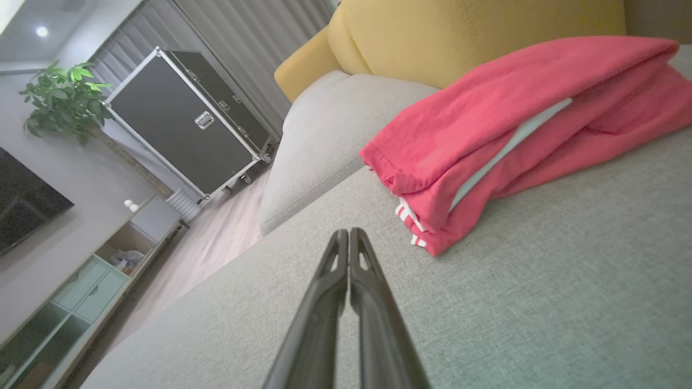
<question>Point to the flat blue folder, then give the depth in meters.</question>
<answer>I don't see a flat blue folder.</answer>
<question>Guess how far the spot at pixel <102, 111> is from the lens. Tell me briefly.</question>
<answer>Somewhere near 2.52 m.</answer>
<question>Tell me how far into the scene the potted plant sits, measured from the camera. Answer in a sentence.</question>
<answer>It's 2.30 m away.</answer>
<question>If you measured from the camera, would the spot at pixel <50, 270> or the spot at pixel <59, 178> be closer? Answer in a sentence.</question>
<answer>The spot at pixel <50, 270> is closer.</answer>
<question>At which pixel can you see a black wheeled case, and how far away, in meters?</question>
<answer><190, 125>, 2.36 m</answer>
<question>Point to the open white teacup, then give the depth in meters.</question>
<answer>I don't see the open white teacup anywhere in the frame.</answer>
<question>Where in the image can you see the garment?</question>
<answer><519, 129></answer>
